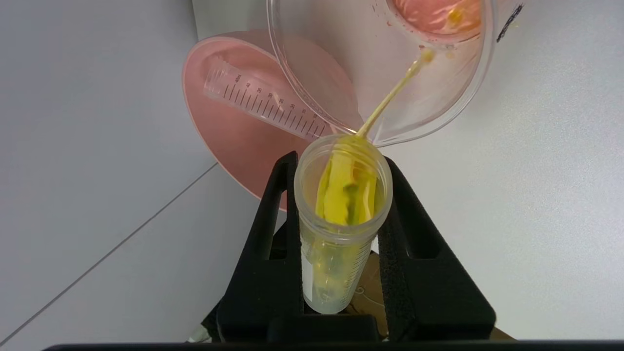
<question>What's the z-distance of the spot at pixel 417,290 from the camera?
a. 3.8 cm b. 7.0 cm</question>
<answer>b</answer>
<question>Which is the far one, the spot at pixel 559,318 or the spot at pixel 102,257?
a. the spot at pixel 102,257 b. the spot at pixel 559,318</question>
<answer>a</answer>
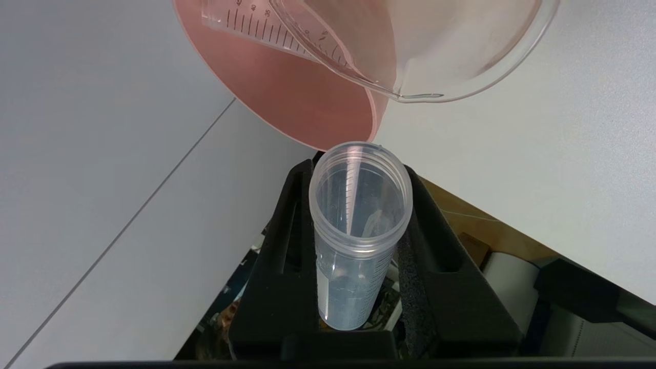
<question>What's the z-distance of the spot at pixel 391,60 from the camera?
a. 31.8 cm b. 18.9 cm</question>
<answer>b</answer>
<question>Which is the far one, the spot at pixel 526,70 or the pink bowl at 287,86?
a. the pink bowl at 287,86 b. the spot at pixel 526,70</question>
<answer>a</answer>
